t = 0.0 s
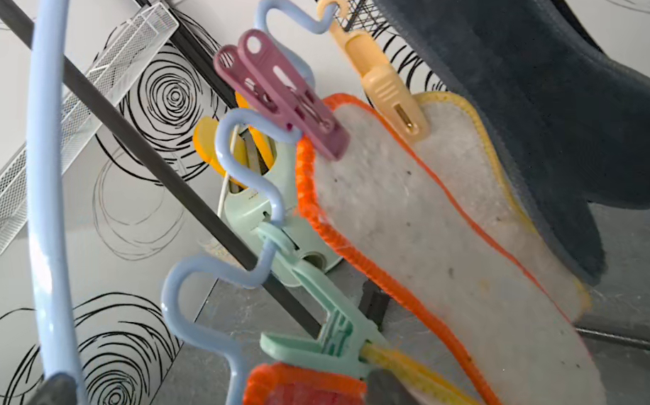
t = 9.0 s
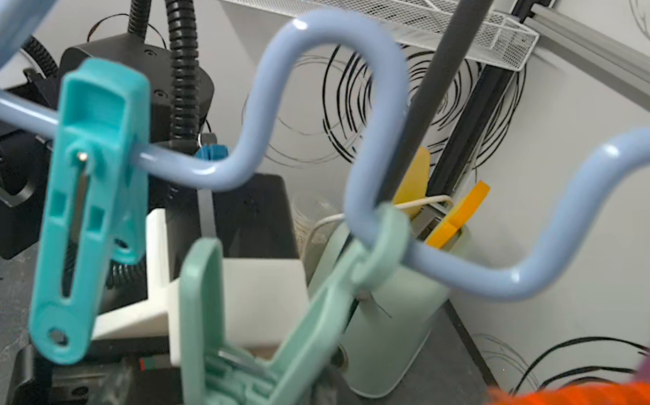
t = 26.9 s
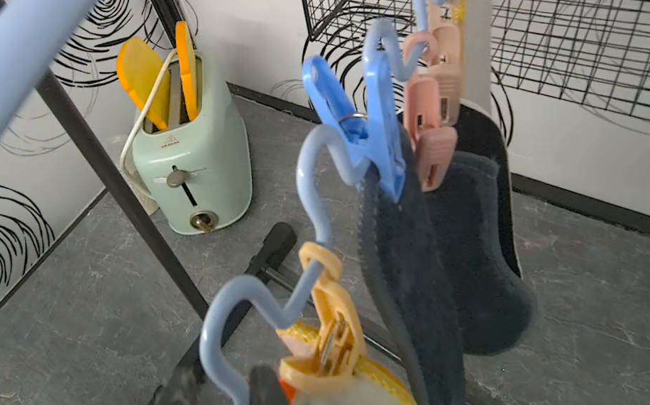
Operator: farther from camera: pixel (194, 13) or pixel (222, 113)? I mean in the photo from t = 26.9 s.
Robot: Pixel (194, 13) sits farther back.
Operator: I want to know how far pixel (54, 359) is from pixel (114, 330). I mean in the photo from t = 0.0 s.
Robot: The distance is about 79.2cm.
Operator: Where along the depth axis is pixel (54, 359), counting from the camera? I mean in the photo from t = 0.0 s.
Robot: Somewhere near 9.5cm.
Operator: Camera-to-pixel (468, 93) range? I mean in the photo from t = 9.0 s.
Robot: 82.9cm.
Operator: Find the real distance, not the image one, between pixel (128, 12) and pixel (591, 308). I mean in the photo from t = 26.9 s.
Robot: Straight line: 76.3cm.
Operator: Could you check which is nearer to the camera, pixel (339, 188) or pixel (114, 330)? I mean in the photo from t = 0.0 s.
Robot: Pixel (339, 188) is closest.
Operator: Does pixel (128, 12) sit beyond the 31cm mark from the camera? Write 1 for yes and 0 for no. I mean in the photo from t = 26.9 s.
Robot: 1
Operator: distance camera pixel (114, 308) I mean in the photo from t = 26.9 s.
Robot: It's about 66.2cm away.
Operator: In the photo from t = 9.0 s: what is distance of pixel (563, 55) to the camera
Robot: 72.0cm from the camera.
